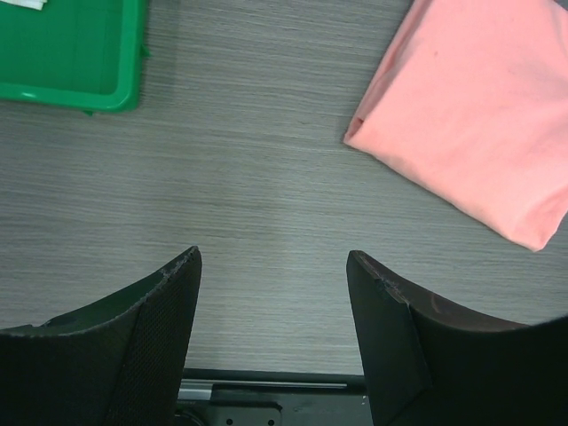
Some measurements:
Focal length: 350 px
> What's the depth to point (350, 104) in millimetres?
343
> Length of the straight line joining point (370, 370) and point (377, 233) in millimetres?
245
> Estimate the distance from the camera to point (154, 98). (Unit: millimetres)
324
> I need the actual distance from point (153, 280) to point (546, 285), not the on-screen one. (Unit: millimetres)
419
> What's the depth of point (153, 280) in this frame in millimetres?
106
> How far would I have to move to get from point (350, 104) to point (303, 185) in a straight line in millimetres?
93
> which one is more distant point (370, 370) or point (546, 285)
point (546, 285)
> How far back from the lens is point (377, 233) in millimetres?
349
